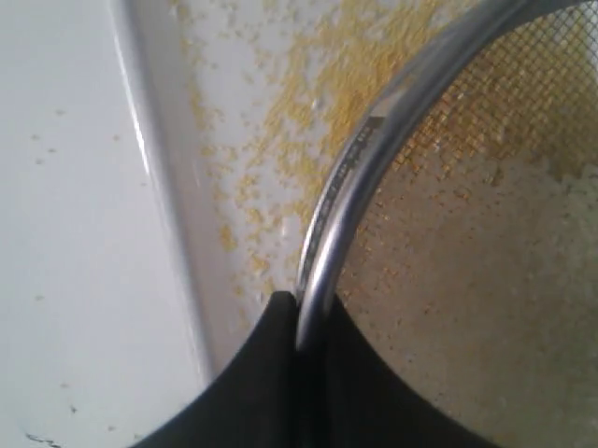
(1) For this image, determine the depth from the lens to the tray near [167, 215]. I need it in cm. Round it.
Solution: roughly 17 cm
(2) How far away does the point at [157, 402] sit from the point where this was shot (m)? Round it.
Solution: roughly 0.18 m
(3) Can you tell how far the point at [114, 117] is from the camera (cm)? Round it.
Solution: roughly 17 cm
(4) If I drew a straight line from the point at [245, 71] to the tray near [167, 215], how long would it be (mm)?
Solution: roughly 61 mm
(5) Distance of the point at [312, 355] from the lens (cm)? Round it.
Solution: roughly 9 cm
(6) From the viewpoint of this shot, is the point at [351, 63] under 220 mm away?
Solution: yep
